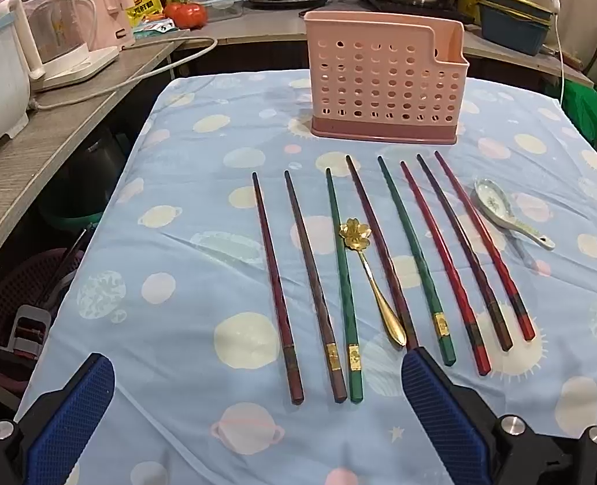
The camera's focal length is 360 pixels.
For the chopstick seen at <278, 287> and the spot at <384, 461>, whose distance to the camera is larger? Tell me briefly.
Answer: The chopstick seen at <278, 287>, it's more distant.
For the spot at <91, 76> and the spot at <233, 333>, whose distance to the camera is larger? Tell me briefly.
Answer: The spot at <91, 76>, it's more distant.
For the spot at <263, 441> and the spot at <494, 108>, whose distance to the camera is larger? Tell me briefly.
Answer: The spot at <494, 108>, it's more distant.
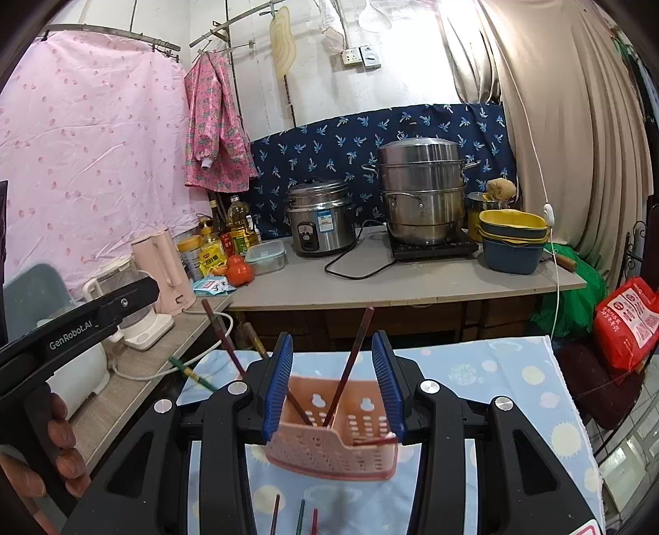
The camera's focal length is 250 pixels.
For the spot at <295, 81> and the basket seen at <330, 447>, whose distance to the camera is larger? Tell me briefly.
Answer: The spot at <295, 81>, it's more distant.
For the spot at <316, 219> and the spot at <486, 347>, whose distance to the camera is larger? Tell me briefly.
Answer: The spot at <316, 219>, it's more distant.
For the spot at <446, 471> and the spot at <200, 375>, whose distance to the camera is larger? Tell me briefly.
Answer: The spot at <200, 375>, it's more distant.
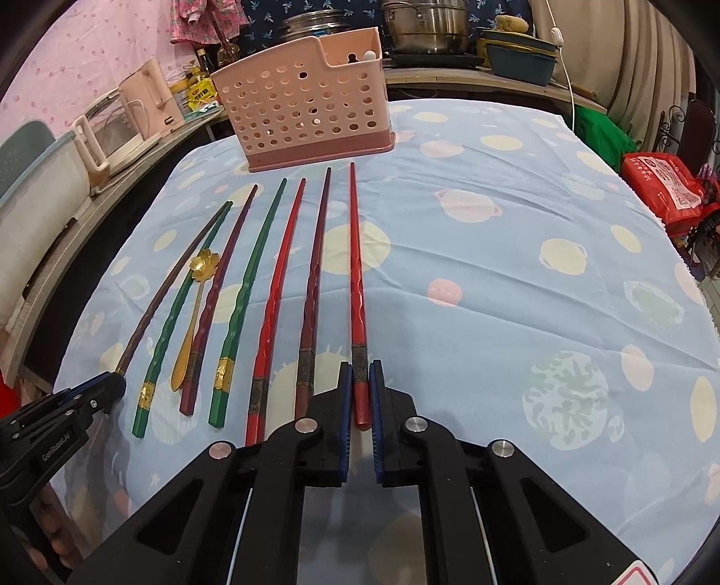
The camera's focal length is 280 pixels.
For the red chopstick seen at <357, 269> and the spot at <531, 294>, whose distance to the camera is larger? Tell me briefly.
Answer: The red chopstick seen at <357, 269>, it's more distant.
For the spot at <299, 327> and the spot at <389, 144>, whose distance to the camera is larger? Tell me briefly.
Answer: The spot at <389, 144>, it's more distant.
